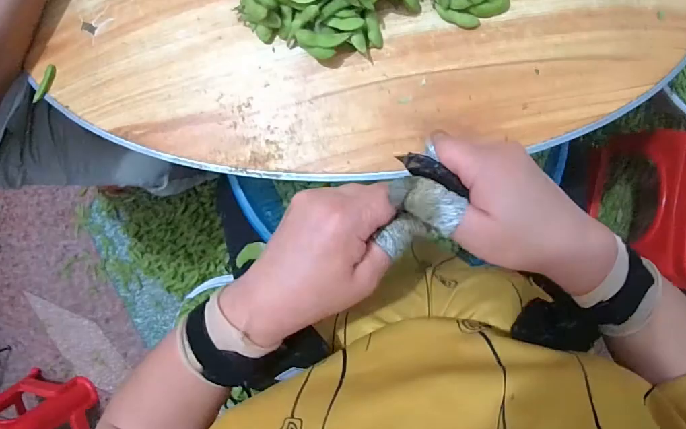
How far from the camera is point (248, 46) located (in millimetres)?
327

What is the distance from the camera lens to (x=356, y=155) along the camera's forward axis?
322mm

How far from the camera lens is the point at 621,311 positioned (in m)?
0.224

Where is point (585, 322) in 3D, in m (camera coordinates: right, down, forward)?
(0.161, 0.074, 0.235)

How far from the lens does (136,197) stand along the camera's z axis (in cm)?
117.4

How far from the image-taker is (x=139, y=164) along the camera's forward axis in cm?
58.7

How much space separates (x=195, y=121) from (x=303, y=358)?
213mm

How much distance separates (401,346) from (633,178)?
3.738ft

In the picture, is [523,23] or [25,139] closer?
[523,23]

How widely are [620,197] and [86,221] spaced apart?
5.560 feet

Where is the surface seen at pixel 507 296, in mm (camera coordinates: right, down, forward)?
(138, 70, 326)

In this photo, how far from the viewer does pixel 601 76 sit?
0.970 feet

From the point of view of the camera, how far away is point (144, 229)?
1163 millimetres

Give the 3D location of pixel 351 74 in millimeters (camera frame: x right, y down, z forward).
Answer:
(7, -111, 318)

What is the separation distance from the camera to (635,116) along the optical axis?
0.878 metres

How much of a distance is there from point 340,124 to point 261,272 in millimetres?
136

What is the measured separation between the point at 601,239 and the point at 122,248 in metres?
1.325

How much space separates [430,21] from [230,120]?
0.610 ft

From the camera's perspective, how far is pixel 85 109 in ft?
1.147
